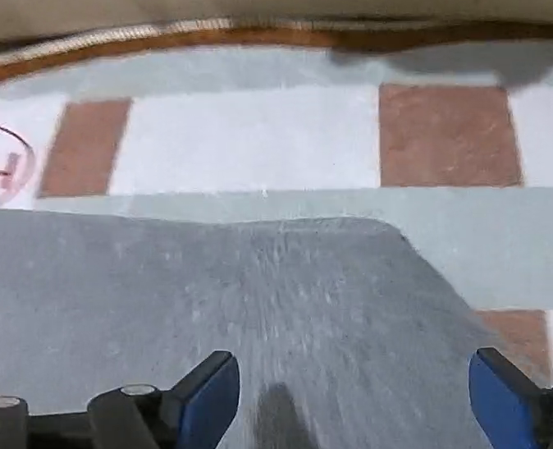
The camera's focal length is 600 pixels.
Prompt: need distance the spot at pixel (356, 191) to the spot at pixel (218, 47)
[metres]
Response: approx. 0.123m

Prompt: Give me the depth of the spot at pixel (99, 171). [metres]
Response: approx. 0.296m

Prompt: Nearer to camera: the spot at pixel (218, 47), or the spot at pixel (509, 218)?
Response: the spot at pixel (509, 218)

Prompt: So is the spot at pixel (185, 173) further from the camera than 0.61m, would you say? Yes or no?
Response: no

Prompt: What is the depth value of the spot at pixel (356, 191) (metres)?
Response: approx. 0.267m

